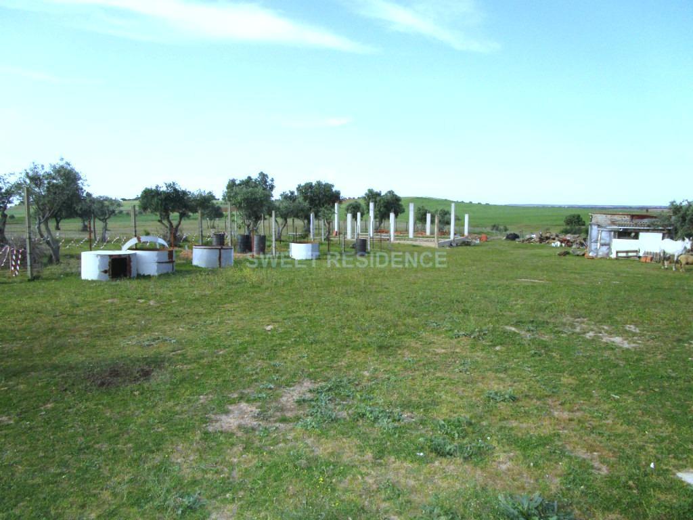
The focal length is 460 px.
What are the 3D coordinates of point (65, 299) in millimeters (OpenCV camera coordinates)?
(-6545, 924, 10695)

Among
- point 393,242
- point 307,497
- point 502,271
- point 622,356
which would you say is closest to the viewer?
point 307,497

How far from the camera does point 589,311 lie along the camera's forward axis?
10273 mm

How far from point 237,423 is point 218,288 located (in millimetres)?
8678

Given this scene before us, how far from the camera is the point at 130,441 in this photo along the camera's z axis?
414 cm

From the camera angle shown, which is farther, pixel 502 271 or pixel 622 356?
pixel 502 271

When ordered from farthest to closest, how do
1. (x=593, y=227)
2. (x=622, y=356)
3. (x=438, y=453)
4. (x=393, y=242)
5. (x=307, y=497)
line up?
1. (x=393, y=242)
2. (x=593, y=227)
3. (x=622, y=356)
4. (x=438, y=453)
5. (x=307, y=497)

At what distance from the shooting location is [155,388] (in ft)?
17.7

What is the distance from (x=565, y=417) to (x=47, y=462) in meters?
4.84

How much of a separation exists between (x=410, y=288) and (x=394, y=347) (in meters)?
6.32

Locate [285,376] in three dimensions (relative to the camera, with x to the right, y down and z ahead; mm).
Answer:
(-776, 1486, 5871)

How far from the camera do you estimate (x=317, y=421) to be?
456 centimetres

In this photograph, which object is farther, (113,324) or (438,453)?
(113,324)

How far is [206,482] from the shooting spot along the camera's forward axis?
3525mm

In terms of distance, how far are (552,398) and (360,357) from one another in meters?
2.61

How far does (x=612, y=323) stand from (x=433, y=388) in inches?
221

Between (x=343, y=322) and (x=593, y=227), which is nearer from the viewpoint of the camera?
(x=343, y=322)

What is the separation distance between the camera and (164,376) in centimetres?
577

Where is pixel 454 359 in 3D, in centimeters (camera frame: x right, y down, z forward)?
(158, 145, 670)

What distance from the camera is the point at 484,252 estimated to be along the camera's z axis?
2916cm

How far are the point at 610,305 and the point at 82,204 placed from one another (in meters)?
22.7

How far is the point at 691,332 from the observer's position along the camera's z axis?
8508 millimetres

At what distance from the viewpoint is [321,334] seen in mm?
7977
